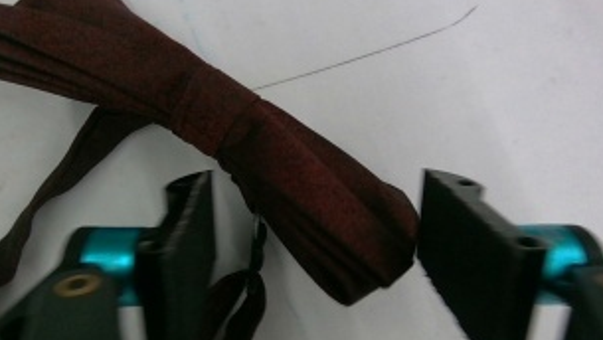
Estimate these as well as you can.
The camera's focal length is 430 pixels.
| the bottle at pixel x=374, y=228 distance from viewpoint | No bottle in view. |
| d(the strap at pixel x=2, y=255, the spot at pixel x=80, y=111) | 0.046 metres. |
